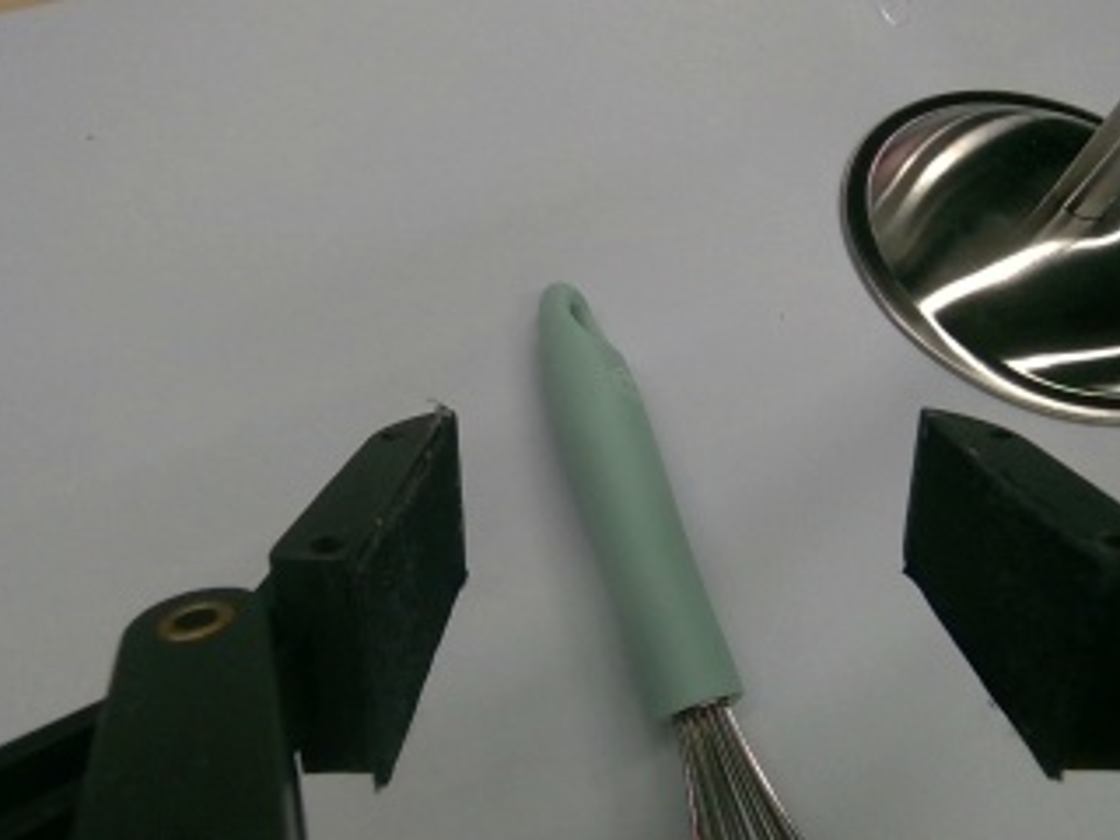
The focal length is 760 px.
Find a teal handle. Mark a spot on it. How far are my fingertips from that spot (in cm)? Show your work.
Where the fingertips would meet: pixel (678, 463), depth ≈ 11.2 cm
Teal handle: pixel (607, 439), depth ≈ 19.1 cm
Ahead = object depth − fingertip depth = 19.1 − 11.2 = 7.9 cm
Right of the fingertips ≈ -1.0 cm
Down from the fingertips ≈ -0.1 cm
Total distance = √(ahead² + right² + down²) = √(7.9² + (-1.0)² + (-0.1)²) = 8.0 cm
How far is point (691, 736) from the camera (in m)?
0.162
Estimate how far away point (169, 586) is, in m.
0.187
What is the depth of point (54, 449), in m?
0.202
